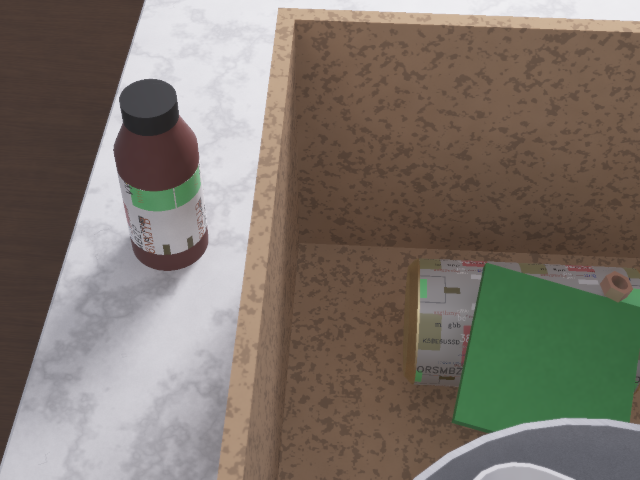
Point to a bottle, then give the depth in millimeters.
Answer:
(160,178), 592 millimeters

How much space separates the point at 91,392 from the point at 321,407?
0.124 meters

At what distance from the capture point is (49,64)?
1.883m

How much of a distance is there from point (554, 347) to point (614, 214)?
12.9 cm

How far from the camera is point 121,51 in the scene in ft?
6.251

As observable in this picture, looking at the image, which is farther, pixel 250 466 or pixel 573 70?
pixel 573 70

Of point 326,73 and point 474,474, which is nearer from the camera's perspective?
point 474,474

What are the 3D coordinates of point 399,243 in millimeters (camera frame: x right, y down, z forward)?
(47, 2, 657)

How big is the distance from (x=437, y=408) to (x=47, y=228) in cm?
116.1

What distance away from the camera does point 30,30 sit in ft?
6.368

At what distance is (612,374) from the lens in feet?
1.734

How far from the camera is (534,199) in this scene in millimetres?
621

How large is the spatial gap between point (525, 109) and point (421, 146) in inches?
2.33

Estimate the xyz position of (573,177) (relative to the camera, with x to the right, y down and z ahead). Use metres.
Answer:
(0.138, -0.034, 0.606)

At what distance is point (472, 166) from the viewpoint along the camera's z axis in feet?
1.982

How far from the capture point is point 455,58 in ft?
1.795

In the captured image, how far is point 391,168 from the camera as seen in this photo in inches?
23.97

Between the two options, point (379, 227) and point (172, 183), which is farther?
point (379, 227)
